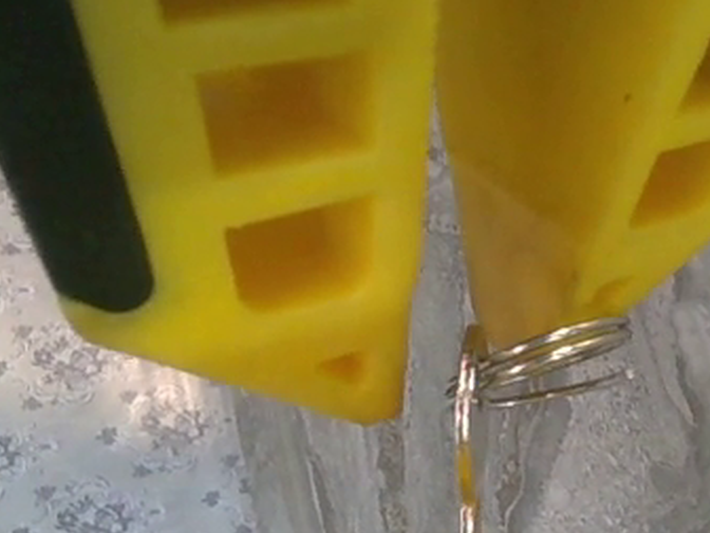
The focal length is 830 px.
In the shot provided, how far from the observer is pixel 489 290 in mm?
90

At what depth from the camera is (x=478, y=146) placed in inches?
3.23

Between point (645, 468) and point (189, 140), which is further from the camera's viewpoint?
point (645, 468)

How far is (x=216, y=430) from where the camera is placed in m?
0.640

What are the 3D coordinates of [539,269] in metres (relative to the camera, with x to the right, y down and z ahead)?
(0.018, 0.000, 0.078)

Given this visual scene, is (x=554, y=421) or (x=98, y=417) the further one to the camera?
(x=98, y=417)

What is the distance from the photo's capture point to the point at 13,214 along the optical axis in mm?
638

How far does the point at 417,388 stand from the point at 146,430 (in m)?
0.304

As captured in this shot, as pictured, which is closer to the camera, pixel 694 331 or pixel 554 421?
pixel 694 331

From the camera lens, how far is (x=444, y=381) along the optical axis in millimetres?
365

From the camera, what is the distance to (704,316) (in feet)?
0.806

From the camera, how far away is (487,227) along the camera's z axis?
86 mm

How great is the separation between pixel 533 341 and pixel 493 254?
0.034ft

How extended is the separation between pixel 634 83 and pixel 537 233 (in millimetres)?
22

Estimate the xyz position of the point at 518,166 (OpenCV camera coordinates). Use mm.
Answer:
(15, -9, 75)

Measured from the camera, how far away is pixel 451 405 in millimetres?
363

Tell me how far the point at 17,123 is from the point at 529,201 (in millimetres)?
46

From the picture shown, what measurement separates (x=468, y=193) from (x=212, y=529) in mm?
572

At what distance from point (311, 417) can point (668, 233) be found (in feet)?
1.404

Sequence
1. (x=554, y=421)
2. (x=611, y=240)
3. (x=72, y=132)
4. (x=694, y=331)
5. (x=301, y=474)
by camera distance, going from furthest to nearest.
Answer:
1. (x=301, y=474)
2. (x=554, y=421)
3. (x=694, y=331)
4. (x=611, y=240)
5. (x=72, y=132)

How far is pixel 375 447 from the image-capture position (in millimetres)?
420

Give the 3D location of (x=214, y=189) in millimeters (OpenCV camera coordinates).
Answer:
(-8, -4, 49)

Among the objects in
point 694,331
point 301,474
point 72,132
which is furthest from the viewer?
point 301,474
